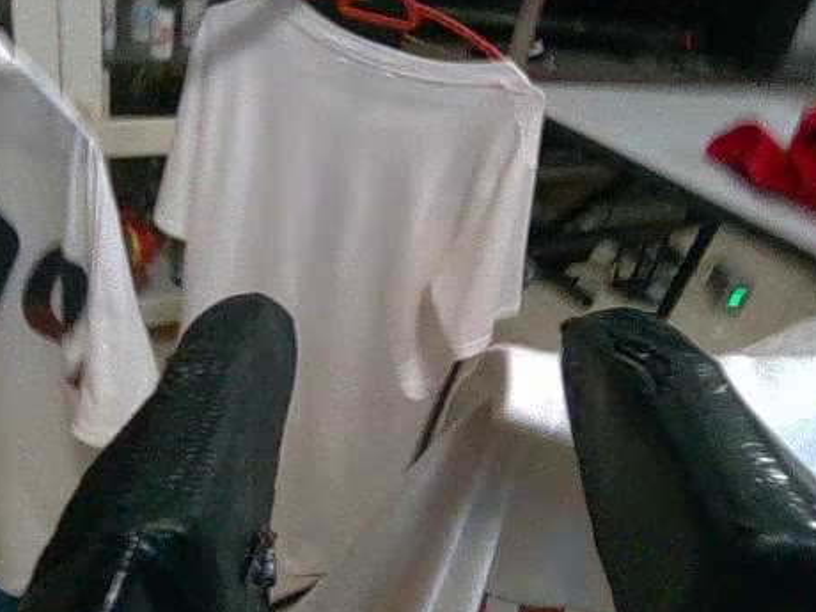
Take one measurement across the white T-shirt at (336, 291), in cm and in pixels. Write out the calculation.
Physical size: about 34.9 cm
Opposite edges: (187, 257), (490, 328)
Apparent size = sqrt((490 - 187)^2 + (328 - 257)^2) = 311 px
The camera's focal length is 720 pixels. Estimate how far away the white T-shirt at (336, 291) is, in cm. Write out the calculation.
Depth = focal length * physical size / apparent size = 720 * 34.9 / 311 = 80.8 cm
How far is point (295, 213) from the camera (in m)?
0.81
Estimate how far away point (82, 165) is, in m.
0.50
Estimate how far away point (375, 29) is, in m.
0.70
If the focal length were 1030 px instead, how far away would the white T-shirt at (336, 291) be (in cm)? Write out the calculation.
Depth = focal length * physical size / apparent size = 1030 * 34.9 / 311 = 115.6 cm
